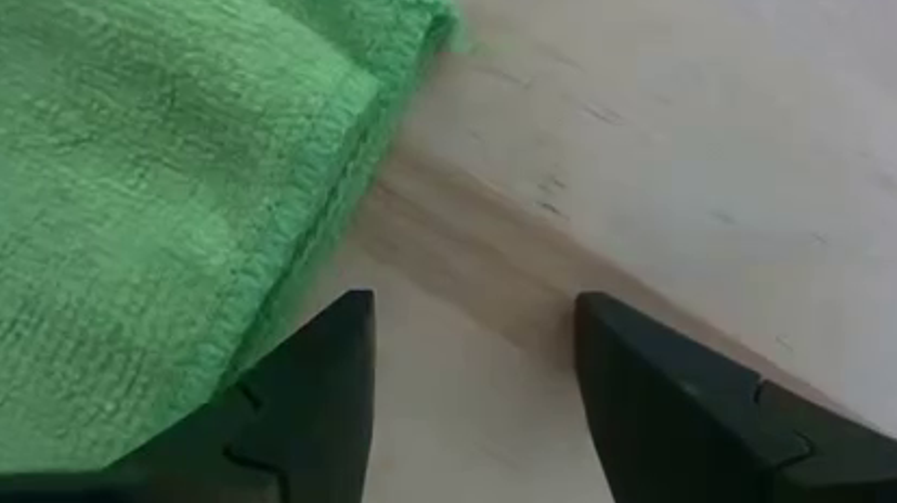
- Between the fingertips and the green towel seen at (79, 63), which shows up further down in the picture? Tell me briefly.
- In the picture, the fingertips appear further down.
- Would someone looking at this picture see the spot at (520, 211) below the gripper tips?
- No.
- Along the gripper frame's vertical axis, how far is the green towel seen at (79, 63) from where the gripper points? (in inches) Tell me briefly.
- Go 1.5 inches up.
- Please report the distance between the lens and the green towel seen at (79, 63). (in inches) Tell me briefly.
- The depth is 4.0 inches.
